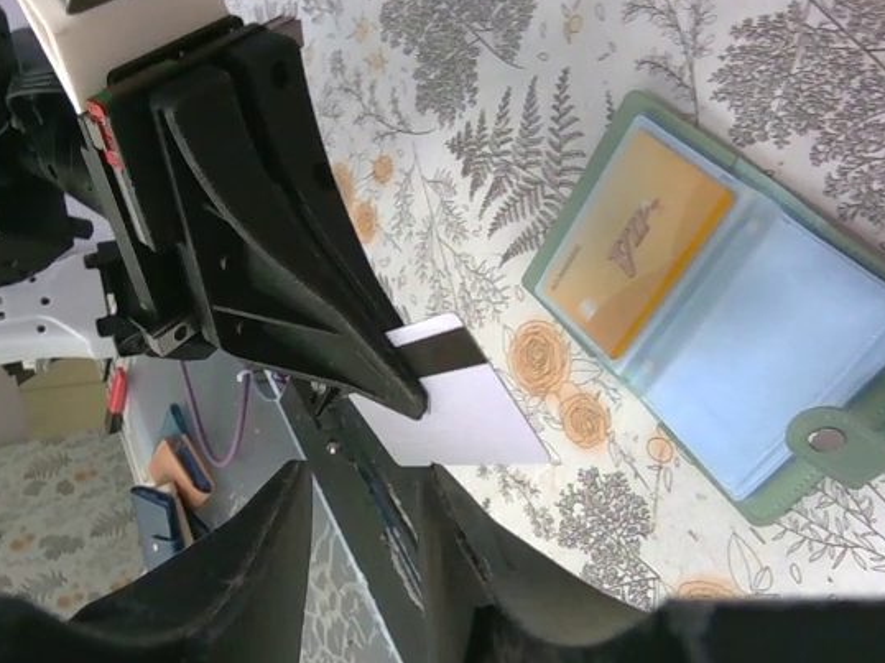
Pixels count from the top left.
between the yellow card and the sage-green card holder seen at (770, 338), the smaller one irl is the yellow card.
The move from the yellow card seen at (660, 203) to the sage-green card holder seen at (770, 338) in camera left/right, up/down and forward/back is 2.9 cm right, 5.8 cm down and 3.0 cm back.
